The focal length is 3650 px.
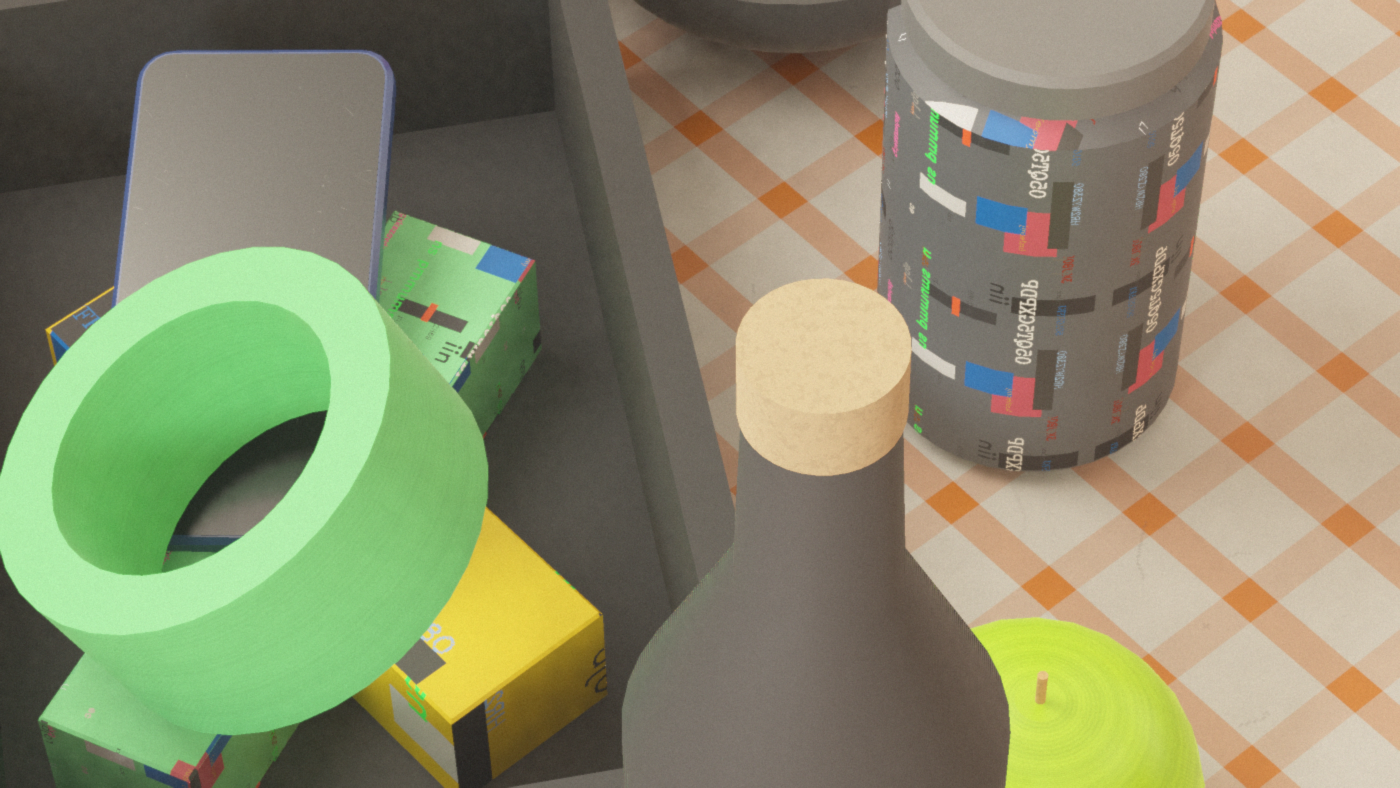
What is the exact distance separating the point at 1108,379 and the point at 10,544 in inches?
11.31

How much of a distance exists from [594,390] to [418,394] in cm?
15.7

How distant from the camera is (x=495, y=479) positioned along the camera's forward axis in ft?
3.224

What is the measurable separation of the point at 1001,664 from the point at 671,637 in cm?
17.6

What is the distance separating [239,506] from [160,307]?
62mm

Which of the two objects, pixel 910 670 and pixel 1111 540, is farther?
pixel 1111 540

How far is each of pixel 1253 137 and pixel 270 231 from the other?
0.296 meters

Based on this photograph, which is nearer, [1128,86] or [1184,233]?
[1128,86]

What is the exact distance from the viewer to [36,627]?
954 mm

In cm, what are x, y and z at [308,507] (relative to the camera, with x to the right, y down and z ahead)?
(-8.8, 2.6, 82.4)

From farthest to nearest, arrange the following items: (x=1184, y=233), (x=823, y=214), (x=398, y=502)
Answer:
(x=823, y=214), (x=1184, y=233), (x=398, y=502)

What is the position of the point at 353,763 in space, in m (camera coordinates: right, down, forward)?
(-0.088, 0.094, 0.926)

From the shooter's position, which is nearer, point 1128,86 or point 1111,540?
point 1128,86

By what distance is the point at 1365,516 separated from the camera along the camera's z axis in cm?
97.5

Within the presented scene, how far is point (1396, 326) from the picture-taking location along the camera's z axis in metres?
1.016

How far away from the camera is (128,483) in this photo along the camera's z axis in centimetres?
89.4

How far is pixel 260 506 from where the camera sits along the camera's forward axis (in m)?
0.918

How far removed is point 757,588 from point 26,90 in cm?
42.8

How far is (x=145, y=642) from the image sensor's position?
829 mm

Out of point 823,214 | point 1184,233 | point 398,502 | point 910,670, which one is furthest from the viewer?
point 823,214

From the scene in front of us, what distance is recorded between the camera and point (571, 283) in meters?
1.026

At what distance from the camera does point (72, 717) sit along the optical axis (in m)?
0.889

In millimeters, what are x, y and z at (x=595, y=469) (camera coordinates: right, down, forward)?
(-28, 20, 984)
